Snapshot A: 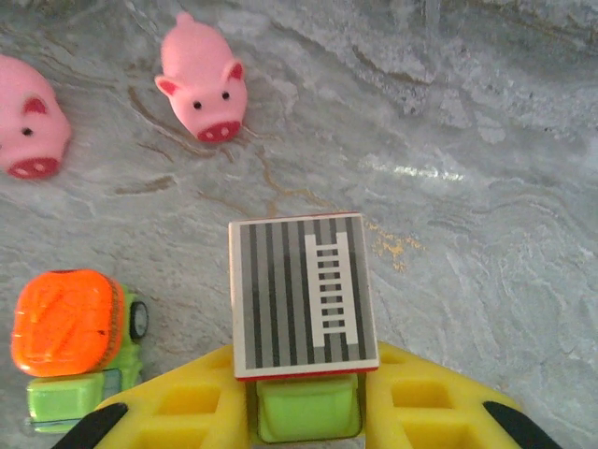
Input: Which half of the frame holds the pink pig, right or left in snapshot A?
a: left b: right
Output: a
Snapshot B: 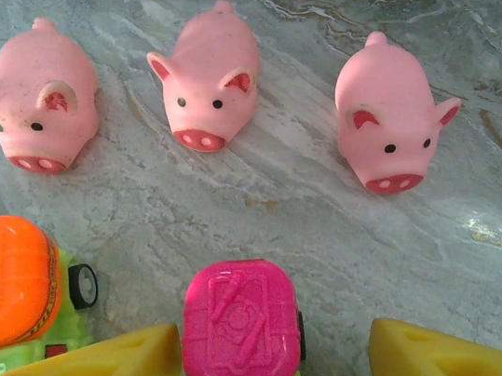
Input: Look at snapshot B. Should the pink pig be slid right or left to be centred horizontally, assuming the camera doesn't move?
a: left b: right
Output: a
